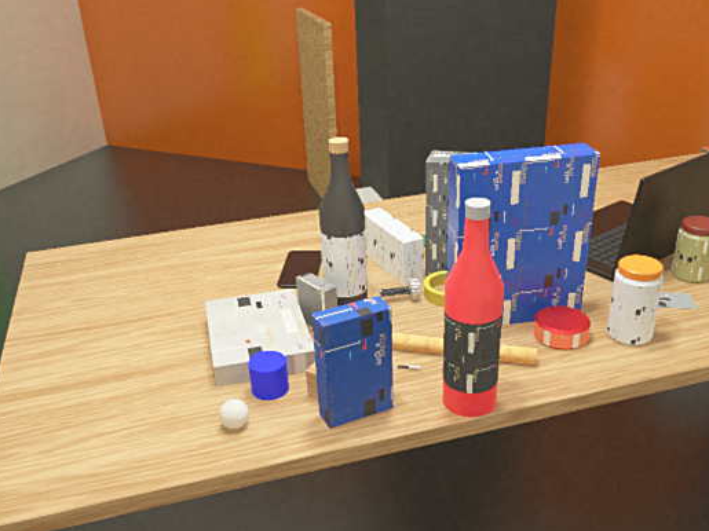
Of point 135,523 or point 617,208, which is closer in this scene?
point 617,208

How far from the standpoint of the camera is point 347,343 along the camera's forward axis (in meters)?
0.942

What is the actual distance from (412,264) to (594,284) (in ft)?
1.080

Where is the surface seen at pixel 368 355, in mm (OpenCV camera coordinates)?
(18, 120, 966)

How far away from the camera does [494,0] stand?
220.2 cm

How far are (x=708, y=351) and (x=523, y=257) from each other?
0.311 meters

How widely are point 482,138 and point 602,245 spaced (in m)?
1.024

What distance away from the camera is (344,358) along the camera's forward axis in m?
0.951

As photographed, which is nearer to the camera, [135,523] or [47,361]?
[47,361]

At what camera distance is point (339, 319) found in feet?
3.043

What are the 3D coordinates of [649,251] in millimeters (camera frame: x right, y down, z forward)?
(541, -26, 1348)

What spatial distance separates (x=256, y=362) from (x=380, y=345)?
19.6 centimetres

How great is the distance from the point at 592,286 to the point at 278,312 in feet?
1.854

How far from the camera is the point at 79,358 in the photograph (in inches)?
46.04

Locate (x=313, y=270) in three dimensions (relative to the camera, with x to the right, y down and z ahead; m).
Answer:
(-0.079, 0.009, 1.398)

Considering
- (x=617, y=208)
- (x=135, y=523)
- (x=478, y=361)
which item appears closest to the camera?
(x=478, y=361)

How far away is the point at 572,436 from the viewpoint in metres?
2.061

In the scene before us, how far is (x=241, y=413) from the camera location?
0.979m

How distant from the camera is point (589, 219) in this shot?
1.147 meters

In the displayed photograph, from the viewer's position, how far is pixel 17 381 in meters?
1.117

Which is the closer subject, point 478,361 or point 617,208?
point 478,361

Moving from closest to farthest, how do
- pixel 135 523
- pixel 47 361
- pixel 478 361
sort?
1. pixel 478 361
2. pixel 47 361
3. pixel 135 523

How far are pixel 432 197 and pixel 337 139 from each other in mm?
232
